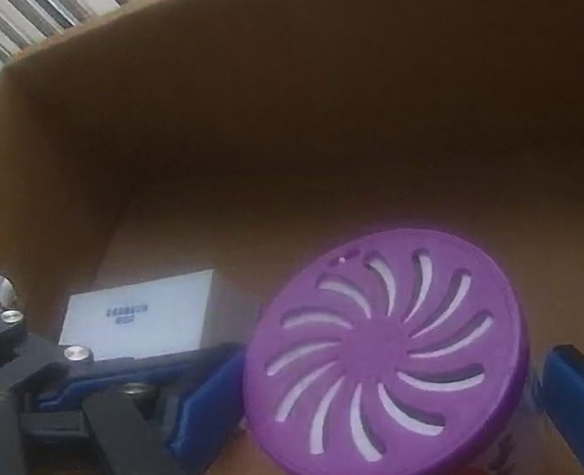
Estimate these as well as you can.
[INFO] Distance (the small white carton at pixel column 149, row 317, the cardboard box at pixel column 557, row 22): 21.8 cm
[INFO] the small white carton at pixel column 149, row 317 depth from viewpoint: 30.1 cm
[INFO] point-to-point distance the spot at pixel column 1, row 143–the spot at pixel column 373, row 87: 21.3 cm
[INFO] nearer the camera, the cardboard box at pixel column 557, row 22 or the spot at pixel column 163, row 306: the cardboard box at pixel column 557, row 22
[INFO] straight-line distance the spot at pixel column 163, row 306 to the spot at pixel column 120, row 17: 13.3 cm
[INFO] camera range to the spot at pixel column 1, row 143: 34.0 cm
